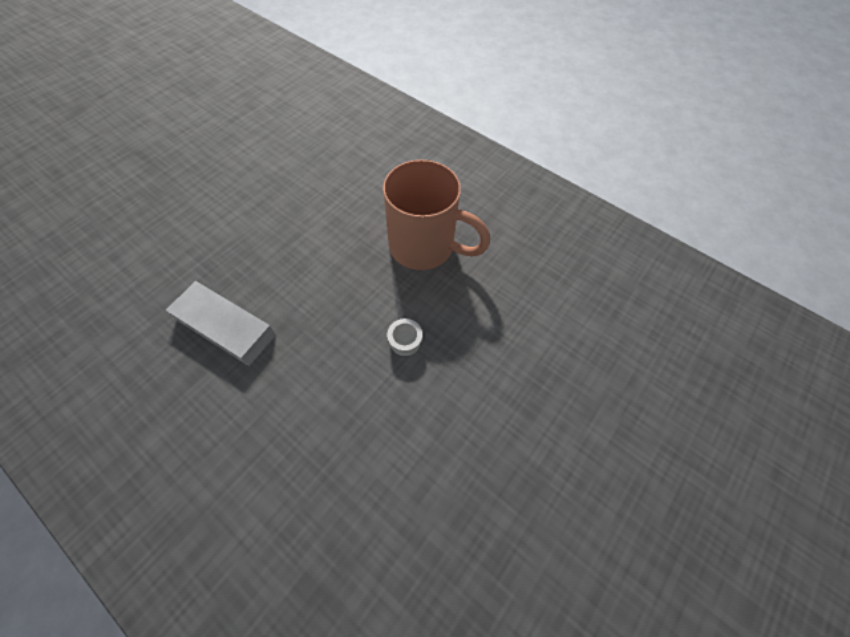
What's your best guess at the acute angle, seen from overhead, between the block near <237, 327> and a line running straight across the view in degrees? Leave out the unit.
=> 31
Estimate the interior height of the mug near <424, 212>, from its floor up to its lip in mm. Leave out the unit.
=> 76
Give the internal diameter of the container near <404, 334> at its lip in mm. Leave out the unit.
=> 23
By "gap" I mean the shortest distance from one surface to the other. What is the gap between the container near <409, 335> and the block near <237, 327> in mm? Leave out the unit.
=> 111
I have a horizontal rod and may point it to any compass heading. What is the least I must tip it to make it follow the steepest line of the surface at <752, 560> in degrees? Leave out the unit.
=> 0
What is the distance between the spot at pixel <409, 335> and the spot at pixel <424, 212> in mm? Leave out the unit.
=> 151
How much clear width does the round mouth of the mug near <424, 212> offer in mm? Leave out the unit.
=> 70
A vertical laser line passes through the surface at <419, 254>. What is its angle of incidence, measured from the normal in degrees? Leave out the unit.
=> 90
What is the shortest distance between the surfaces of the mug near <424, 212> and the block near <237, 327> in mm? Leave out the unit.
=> 146
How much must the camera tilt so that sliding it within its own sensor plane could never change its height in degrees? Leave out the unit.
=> 28
